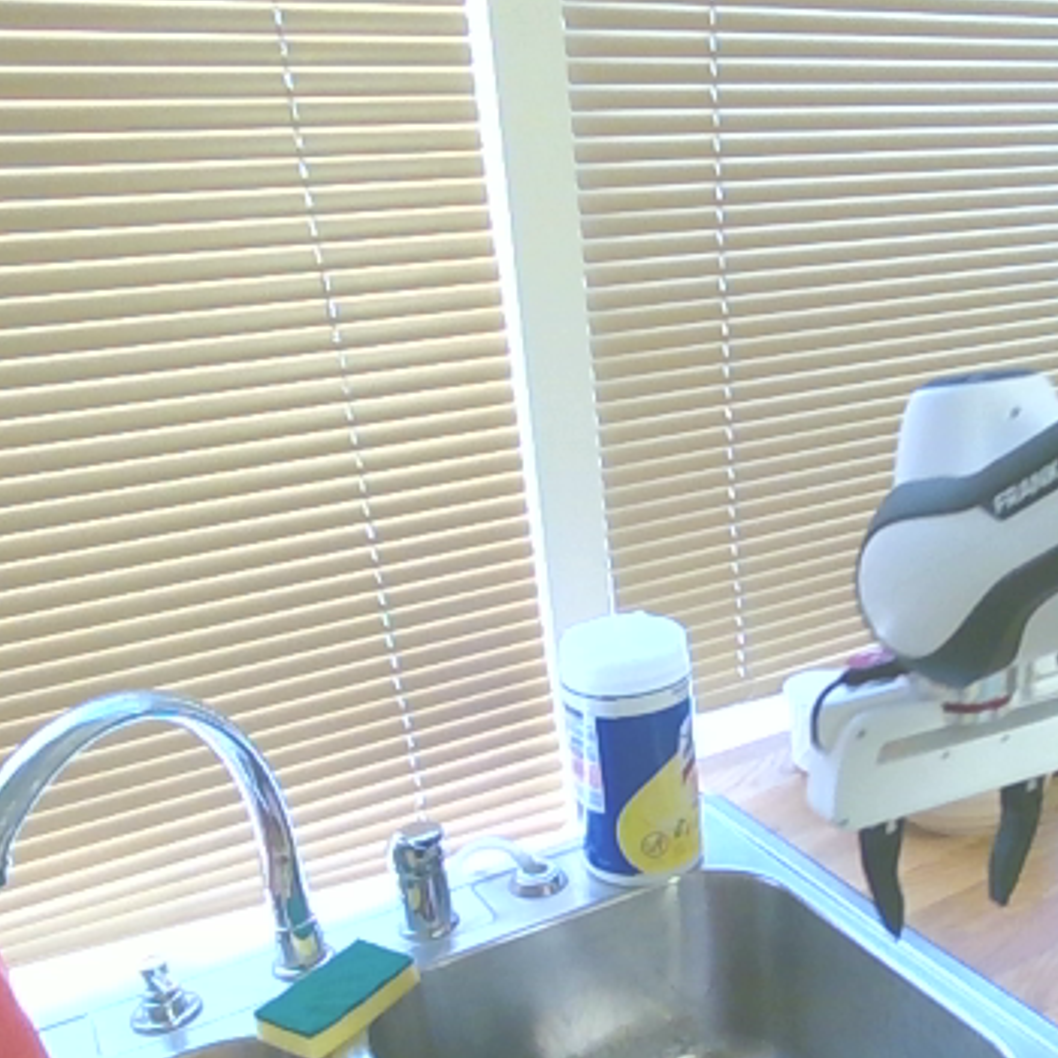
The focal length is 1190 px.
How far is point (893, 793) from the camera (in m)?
0.711
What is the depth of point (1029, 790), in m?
0.770
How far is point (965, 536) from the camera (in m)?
0.521
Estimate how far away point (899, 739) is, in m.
0.702
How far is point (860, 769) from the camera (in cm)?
69.4
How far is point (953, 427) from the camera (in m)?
0.629
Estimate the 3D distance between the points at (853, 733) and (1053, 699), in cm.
14.8
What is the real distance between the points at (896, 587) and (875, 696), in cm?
15.5
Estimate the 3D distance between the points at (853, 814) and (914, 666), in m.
0.163
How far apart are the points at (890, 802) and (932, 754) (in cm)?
3.9
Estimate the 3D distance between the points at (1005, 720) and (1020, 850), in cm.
10.5
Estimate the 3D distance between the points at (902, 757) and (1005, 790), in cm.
10.6
